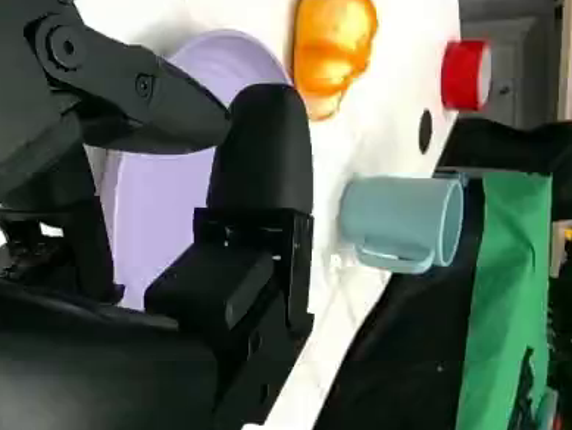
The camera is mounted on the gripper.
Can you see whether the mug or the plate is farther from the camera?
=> The mug
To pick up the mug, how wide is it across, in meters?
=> Approximately 0.112 m
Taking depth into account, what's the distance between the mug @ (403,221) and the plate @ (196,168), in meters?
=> Approximately 0.238 m
